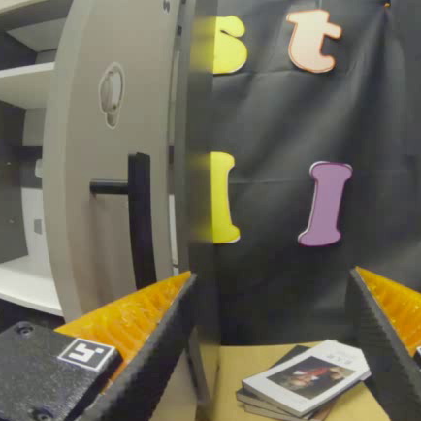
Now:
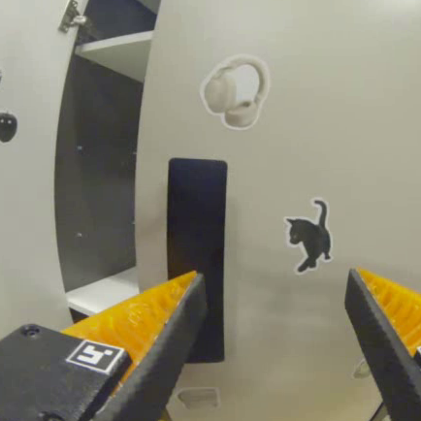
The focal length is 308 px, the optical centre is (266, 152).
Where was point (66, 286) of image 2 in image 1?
out of view
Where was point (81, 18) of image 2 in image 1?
out of view
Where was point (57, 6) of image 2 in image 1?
out of view
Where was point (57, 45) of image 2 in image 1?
out of view
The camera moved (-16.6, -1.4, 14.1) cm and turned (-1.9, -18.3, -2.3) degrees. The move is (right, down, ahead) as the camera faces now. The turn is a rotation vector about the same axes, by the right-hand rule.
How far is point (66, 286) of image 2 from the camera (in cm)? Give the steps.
Match in image 1: out of view, so can't triangulate
Estimated depth ≈ 37.8 cm
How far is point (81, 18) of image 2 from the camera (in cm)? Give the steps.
Match in image 1: out of view, so can't triangulate
Estimated depth ≈ 37.0 cm
